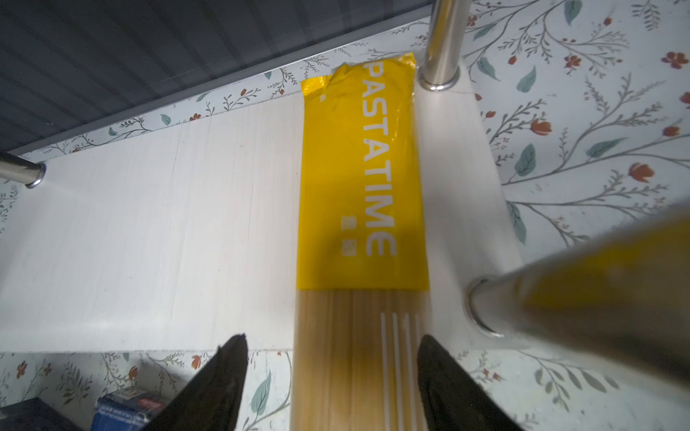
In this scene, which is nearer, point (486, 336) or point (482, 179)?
point (486, 336)

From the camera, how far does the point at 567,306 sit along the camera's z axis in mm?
64

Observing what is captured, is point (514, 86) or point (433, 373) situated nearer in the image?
point (433, 373)

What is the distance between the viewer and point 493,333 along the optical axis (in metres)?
0.13

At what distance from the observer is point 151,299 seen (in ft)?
0.64

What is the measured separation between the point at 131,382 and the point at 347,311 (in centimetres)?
27.7

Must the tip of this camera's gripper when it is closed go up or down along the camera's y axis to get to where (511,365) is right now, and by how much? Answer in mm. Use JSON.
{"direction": "down", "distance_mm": 55}

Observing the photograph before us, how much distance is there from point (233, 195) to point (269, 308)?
0.09m

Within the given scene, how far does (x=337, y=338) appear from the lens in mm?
124

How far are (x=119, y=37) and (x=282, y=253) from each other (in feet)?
1.27

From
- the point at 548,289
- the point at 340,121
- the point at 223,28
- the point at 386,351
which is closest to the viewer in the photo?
the point at 548,289

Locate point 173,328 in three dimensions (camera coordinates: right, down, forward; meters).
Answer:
(-0.120, 0.084, 0.183)

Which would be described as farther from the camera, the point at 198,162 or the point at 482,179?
the point at 198,162

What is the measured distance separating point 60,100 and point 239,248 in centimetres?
49.0

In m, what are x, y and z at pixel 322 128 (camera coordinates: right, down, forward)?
(-0.007, -0.054, 0.171)

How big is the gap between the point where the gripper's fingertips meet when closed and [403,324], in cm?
4.3

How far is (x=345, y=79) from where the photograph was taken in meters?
0.18

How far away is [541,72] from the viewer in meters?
0.23

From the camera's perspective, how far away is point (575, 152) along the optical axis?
20.6 cm

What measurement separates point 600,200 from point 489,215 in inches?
4.87

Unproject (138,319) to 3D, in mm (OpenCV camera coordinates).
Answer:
(-155, 82, 193)

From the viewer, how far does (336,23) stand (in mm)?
334

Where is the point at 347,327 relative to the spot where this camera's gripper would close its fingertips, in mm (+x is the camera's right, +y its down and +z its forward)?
(9, 6, 29)

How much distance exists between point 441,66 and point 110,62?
463 mm

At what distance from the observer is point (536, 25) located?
9.88 inches

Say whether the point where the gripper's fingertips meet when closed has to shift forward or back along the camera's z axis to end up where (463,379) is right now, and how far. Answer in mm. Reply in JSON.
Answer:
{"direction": "back", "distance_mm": 24}

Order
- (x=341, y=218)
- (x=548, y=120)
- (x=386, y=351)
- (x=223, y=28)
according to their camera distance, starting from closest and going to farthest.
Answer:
(x=386, y=351) → (x=341, y=218) → (x=548, y=120) → (x=223, y=28)
